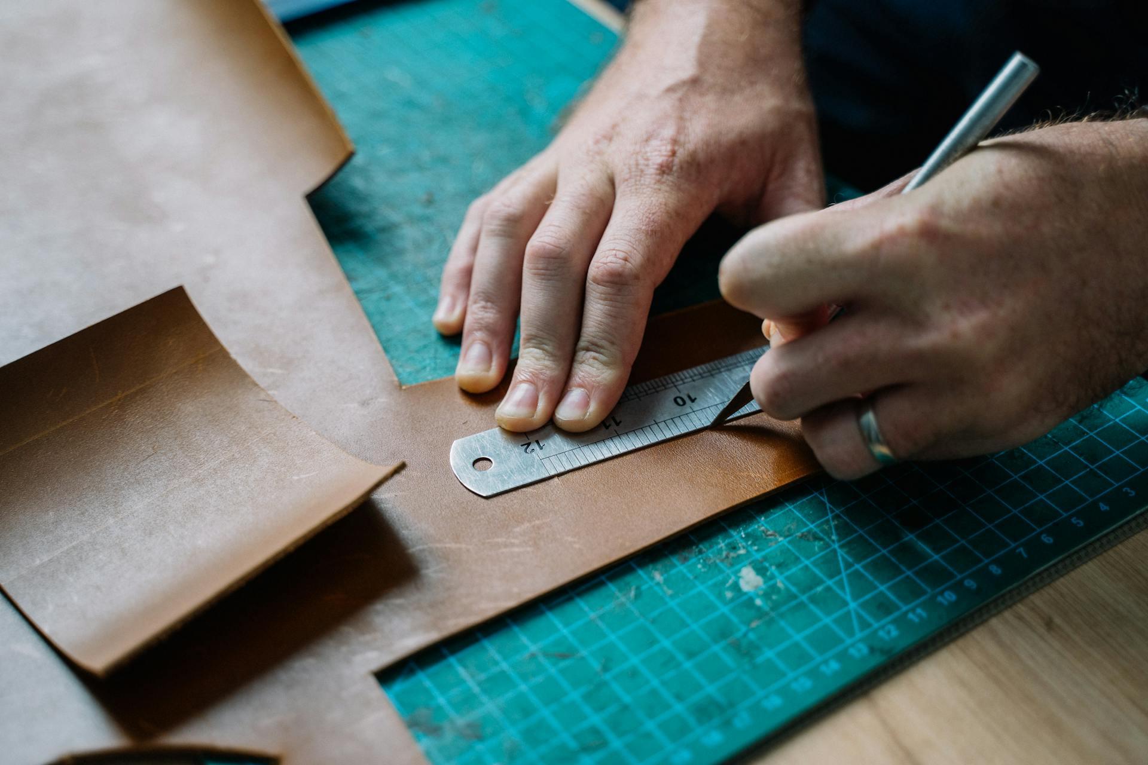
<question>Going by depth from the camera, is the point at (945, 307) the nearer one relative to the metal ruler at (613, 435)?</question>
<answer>Yes.</answer>
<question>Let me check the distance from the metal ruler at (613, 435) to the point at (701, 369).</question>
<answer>4.5 cm.</answer>
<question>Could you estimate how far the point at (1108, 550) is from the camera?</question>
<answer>28.3 cm.</answer>
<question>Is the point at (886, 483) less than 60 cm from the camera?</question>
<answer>Yes.</answer>
